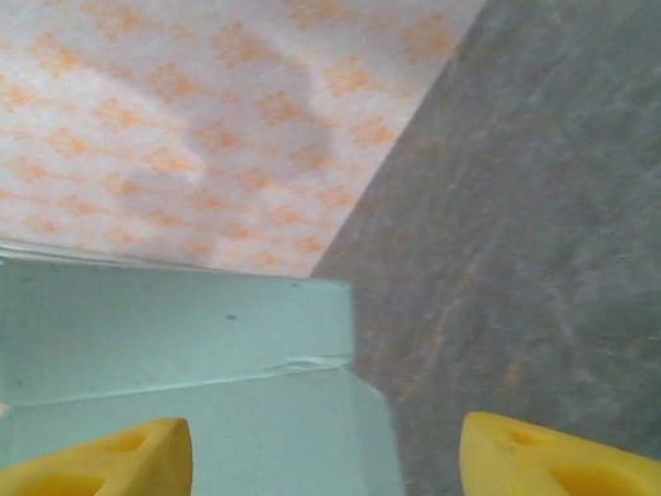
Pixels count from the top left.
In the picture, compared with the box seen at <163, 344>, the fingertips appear lower.
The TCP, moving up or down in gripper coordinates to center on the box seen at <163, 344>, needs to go 3cm down.
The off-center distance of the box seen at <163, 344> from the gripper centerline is 5cm left.
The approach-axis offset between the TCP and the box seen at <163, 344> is 7cm.
